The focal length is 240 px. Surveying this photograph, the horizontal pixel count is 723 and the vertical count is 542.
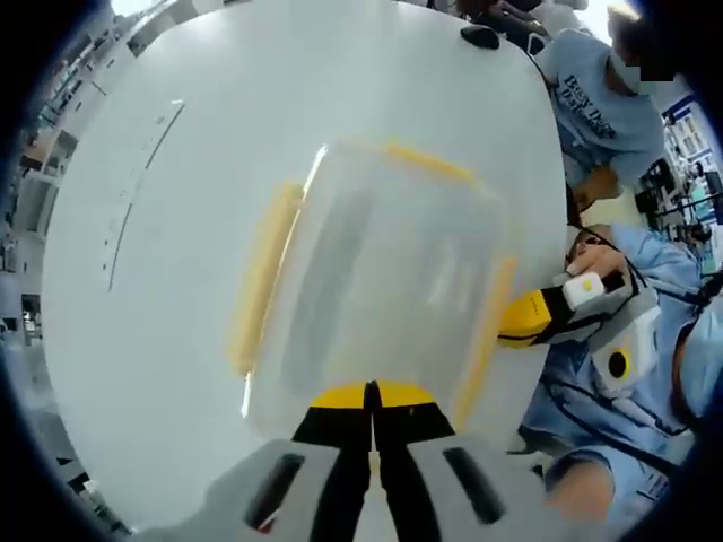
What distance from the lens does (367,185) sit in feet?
0.69

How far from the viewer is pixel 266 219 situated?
0.20m

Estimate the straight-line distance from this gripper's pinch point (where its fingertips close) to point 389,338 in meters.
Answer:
0.08

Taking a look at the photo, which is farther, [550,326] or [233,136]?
[233,136]

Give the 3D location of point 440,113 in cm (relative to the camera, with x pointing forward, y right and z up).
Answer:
(22.5, 8.4, 18.1)

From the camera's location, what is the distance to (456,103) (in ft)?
0.75

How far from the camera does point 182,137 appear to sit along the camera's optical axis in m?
0.20

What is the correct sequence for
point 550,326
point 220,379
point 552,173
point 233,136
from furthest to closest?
point 552,173
point 233,136
point 220,379
point 550,326

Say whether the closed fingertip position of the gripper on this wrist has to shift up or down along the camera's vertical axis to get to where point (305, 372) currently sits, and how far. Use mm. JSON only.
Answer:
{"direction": "down", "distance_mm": 40}

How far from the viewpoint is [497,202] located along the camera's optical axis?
21.8cm

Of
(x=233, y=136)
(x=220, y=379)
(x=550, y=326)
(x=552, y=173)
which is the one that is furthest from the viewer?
(x=552, y=173)

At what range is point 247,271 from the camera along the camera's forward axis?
19.6 cm

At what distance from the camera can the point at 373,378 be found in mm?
194

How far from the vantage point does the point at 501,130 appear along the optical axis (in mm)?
230

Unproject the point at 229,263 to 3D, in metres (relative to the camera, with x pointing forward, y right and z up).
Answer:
(0.196, -0.128, 0.005)

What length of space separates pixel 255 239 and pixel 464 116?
0.887 feet

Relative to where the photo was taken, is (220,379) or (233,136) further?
(233,136)

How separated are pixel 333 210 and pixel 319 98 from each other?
145 millimetres

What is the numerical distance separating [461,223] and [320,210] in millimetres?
132

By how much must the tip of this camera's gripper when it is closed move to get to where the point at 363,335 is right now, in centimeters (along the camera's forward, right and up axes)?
(7.3, -0.1, -0.6)

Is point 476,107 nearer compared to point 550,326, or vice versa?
point 550,326

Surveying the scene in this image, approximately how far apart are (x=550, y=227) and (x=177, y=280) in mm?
423

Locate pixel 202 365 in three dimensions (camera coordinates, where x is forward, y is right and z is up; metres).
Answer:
(0.184, -0.166, -0.096)

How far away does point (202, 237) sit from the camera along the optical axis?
0.20m

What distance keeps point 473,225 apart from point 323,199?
0.475ft

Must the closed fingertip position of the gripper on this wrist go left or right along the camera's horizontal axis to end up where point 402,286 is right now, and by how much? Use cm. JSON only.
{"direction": "right", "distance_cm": 3.3}

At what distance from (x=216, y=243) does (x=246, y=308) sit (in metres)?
0.07
